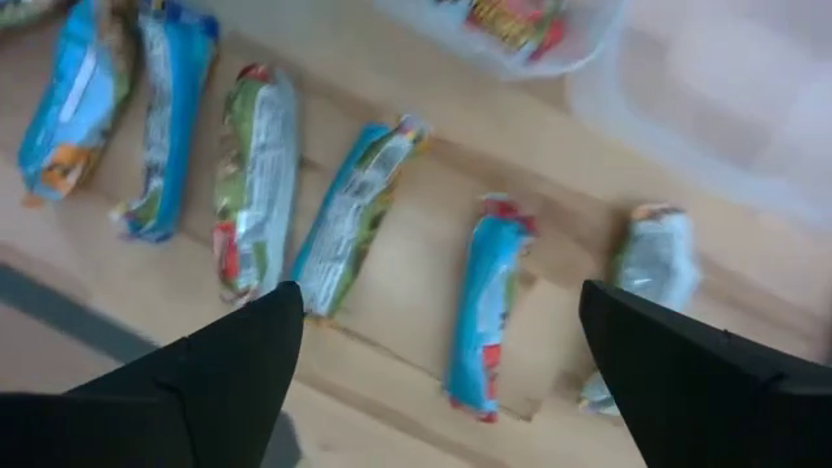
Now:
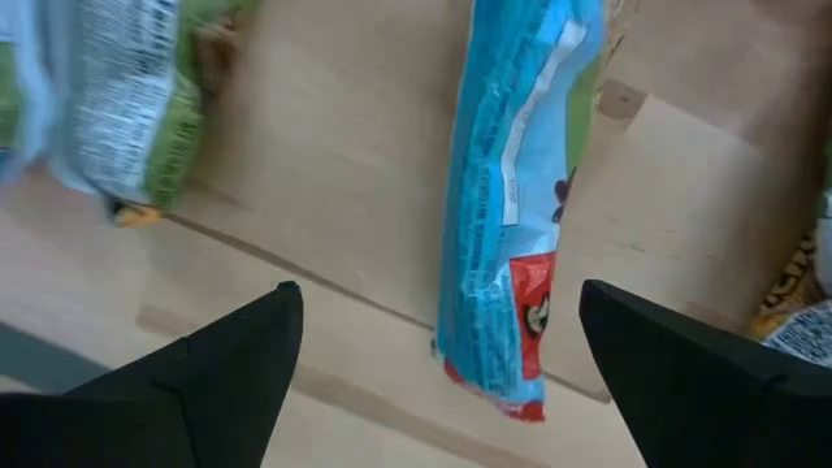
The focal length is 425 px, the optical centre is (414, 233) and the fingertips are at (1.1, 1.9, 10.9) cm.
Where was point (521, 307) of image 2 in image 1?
[487, 367]
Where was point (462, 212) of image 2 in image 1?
[463, 325]
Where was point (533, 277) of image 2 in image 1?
[492, 354]
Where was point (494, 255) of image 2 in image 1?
[476, 344]
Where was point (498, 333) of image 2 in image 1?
[476, 378]
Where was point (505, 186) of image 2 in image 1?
[479, 314]
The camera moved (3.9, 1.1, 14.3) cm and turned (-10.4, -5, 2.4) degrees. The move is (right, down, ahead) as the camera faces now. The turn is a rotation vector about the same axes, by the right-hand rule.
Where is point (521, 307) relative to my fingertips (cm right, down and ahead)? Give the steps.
Same point in image 1: (487, 367)
Lens distortion: small, but the point shifts too little to triangulate reliably
Estimated depth: about 10.3 cm
Right of the camera = (x - centre x) * depth / focal length = (521 - 414) * 10.3 / 425 = 2.6 cm
Down from the camera = (y - centre y) * depth / focal length = (307 - 233) * 10.3 / 425 = 1.8 cm
Offset = (right, down, depth) - fingertips = (2.6, 1.8, 10.3) - (1.1, 1.9, 10.9) = (1.5, -0.1, -0.6) cm
Between the fingers? yes
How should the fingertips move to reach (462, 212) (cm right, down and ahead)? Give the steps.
Same point in image 1: (463, 325)
Lens distortion: small
Corrected for the turn = (463, 325) rotated by (10.4, 5, -2.4) degrees = (502, 244)
Disparity in x = 502 - 462 = 40 px
Pixels from centre = 502 - 414 = 88 px
Depth = (focal length * move right - pixels from centre * move ahead) / disparity = (425 * 3.9 - 88 * 14.3) / 40 = (1657.5 - 1258.4) / 40 = 399.1 / 40 = 10.0 cm
Right of the camera = (x - centre x) * depth / focal length = (462 - 414) * 10.0 / 425 = 1.1 cm
Down from the camera = (y - centre y) * depth / focal length = (212 - 233) * 10.0 / 425 = -0.5 cm
Offset = (right, down, depth) - fingertips = (1.1, -0.5, 10.0) - (1.1, 1.9, 10.9) = (0.0, -2.4, -0.9) cm
Between the fingers? no
